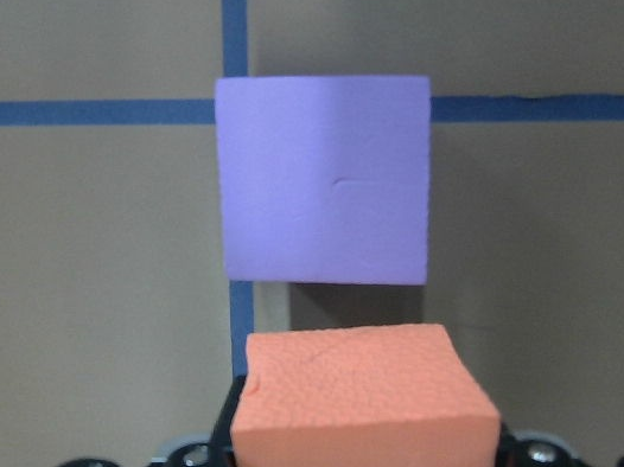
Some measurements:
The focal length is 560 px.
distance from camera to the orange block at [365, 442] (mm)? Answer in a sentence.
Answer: Along the camera's viewing axis, the orange block at [365, 442] is 115 mm out.
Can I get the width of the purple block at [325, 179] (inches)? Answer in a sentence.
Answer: The estimated width of the purple block at [325, 179] is 2.4 in.
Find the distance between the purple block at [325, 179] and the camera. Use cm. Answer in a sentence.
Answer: The z-distance from the camera to the purple block at [325, 179] is 16.0 cm.
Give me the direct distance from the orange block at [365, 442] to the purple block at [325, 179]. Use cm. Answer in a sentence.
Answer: A string stretched from the orange block at [365, 442] to the purple block at [325, 179] would measure 7.7 cm.
